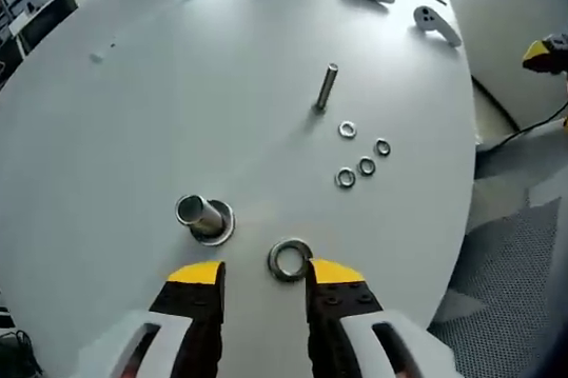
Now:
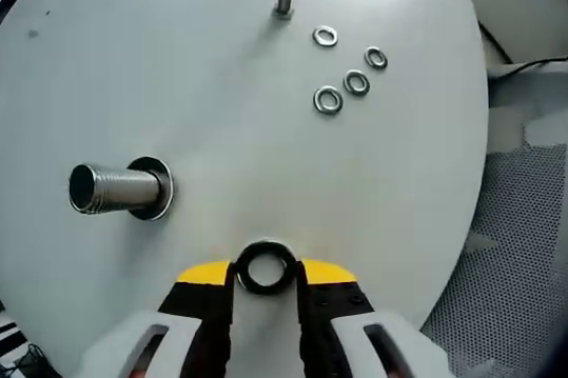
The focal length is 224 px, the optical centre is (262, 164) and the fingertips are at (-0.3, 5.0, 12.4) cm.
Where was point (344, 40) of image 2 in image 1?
[360, 133]
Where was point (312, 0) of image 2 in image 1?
[341, 97]
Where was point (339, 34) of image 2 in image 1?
[357, 128]
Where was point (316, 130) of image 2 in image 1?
[335, 198]
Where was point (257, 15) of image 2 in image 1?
[300, 107]
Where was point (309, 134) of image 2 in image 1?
[329, 201]
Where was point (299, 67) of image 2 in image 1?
[327, 152]
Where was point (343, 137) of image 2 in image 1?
[353, 206]
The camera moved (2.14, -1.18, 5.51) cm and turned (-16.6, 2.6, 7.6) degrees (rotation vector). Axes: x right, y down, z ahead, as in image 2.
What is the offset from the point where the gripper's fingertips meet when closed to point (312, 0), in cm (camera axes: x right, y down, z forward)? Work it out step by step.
Same point in image 1: (341, 97)
Lens distortion: too large to triangulate
Estimated depth ≈ 14.3 cm
Right of the camera ≈ 4.1 cm
Down from the camera ≈ -13.3 cm
Offset = (right, down, depth) − fingertips = (4.1, -13.3, 14.3) − (-0.3, 5.0, 12.4) = (4.4, -18.3, 1.9) cm
If I closed now, would that point be between the fingertips? no
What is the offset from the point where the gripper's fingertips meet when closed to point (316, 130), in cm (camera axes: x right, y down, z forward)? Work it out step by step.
Same point in image 1: (335, 198)
Lens distortion: small
Corrected for the turn = (335, 198) rotated by (16.6, -2.6, -7.6) degrees = (324, 124)
Disparity in x = 324 − 316 = 8 px, too small to triangulate
Estimated depth ≈ 13.0 cm
Right of the camera = (x − centre x) × depth / focal length = (316 − 262) × 13.0 / 224 = 3.1 cm
Down from the camera = (y − centre y) × depth / focal length = (130 − 164) × 13.0 / 224 = -2.0 cm
Offset = (right, down, depth) − fingertips = (3.1, -2.0, 13.0) − (-0.3, 5.0, 12.4) = (3.4, -7.0, 0.6) cm
If I closed now, would that point be between the fingertips? no
